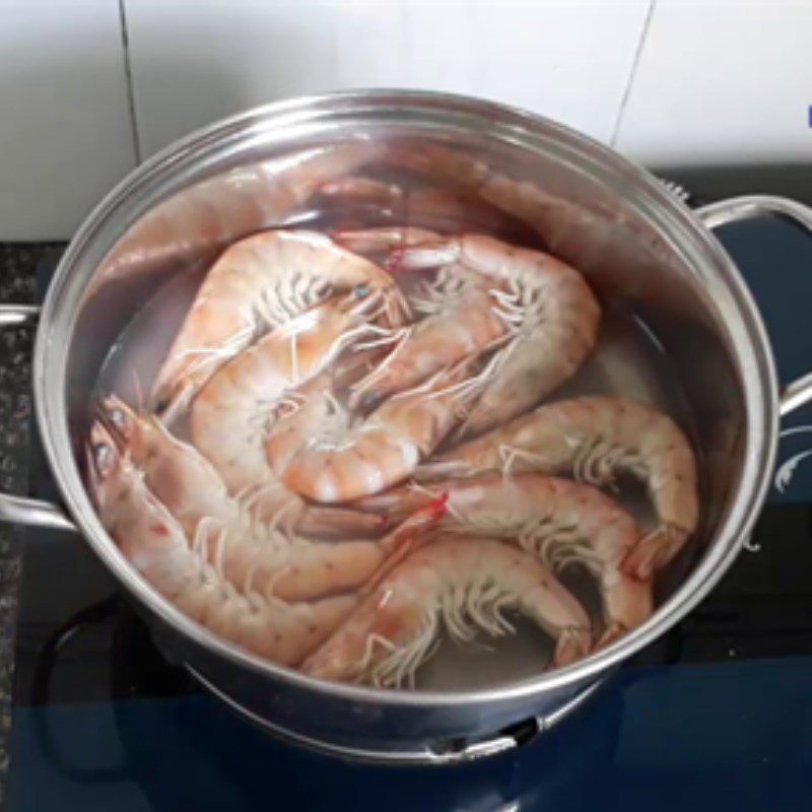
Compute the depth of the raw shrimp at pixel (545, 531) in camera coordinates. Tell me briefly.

Somewhere near 28.9 inches.

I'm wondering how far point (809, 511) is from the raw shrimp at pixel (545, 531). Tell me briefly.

roughly 3.9 inches

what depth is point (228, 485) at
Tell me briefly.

The depth is 28.8 inches.

